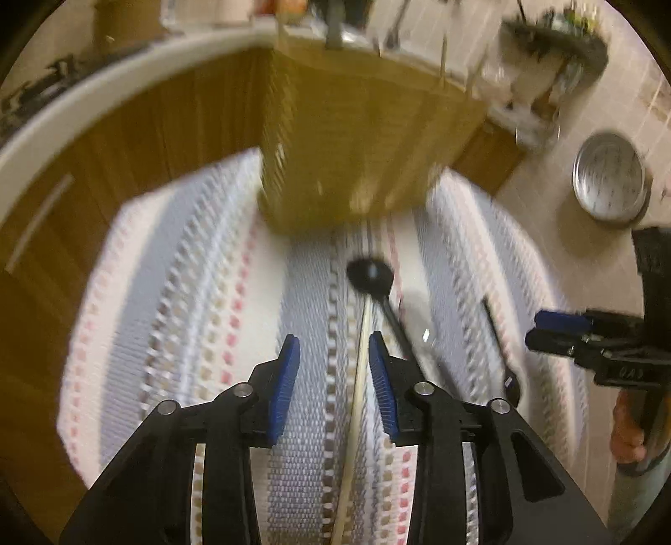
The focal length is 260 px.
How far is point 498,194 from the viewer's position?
2.927 feet

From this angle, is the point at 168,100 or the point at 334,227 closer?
the point at 334,227

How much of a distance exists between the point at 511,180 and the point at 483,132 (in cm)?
25.8

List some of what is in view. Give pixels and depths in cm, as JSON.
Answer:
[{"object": "pale chopstick", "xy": [357, 403], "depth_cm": 15.9}]

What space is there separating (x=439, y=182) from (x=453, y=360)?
24.1cm

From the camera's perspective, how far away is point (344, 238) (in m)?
0.223

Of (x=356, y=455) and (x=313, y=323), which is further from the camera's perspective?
(x=313, y=323)

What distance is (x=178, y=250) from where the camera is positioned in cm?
17.8

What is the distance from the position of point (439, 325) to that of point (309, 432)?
134 millimetres

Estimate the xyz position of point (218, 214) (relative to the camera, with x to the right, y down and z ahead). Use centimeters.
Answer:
(-10.3, -5.6, 20.4)

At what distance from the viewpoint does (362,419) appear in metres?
0.154

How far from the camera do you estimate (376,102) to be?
12.3cm

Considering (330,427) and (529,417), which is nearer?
(330,427)

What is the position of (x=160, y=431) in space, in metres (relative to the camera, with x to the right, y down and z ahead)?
(-0.052, 0.045, 0.053)

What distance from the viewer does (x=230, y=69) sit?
459 millimetres

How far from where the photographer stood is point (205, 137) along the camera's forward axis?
0.522 meters

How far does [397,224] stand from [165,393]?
9.65 inches

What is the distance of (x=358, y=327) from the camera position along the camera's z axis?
185 millimetres
